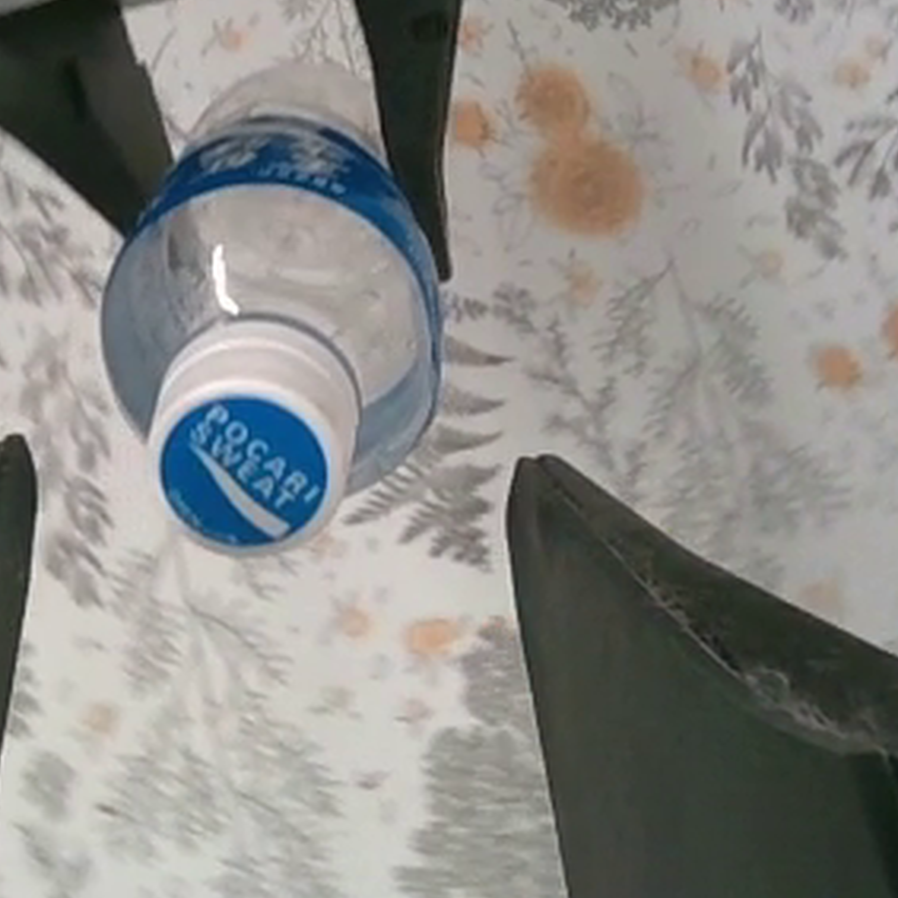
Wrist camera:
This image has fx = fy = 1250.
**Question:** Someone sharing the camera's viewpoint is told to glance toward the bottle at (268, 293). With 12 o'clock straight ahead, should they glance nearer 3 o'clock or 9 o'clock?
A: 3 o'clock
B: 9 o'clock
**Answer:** B

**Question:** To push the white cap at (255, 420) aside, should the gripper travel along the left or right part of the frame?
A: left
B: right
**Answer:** A

